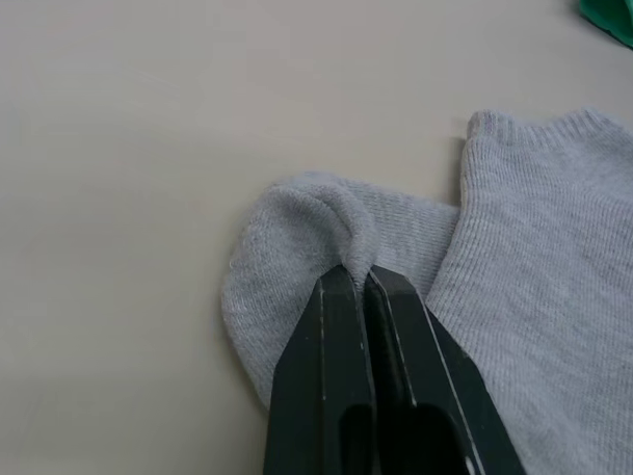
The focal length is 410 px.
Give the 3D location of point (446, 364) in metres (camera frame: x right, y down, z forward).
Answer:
(0.020, 0.020, 0.063)

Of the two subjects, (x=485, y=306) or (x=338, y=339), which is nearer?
(x=338, y=339)

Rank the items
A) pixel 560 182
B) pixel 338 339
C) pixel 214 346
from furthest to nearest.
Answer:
pixel 560 182 → pixel 214 346 → pixel 338 339

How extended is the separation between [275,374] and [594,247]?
0.342 feet

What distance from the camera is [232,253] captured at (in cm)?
10.6

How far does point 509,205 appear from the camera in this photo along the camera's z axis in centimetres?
11.6

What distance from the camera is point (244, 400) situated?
3.50 inches

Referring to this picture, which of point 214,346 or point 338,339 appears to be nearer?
point 338,339

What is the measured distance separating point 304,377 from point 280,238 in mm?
41

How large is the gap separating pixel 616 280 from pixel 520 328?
1.59 inches

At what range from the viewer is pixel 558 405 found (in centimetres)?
8.9

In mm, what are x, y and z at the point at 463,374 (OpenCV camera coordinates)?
(22, 21, 62)

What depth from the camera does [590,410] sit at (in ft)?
0.301

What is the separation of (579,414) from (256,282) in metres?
0.078

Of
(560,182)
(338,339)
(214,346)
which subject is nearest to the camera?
(338,339)

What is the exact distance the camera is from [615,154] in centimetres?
14.0

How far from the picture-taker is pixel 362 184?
0.353 feet

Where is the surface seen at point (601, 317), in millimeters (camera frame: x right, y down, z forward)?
(74, 21, 105)

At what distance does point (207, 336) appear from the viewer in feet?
0.308

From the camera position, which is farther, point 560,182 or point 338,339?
point 560,182

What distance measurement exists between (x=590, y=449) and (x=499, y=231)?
0.053 m

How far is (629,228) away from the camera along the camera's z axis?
0.399 ft

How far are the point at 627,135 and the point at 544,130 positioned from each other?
3.0 centimetres
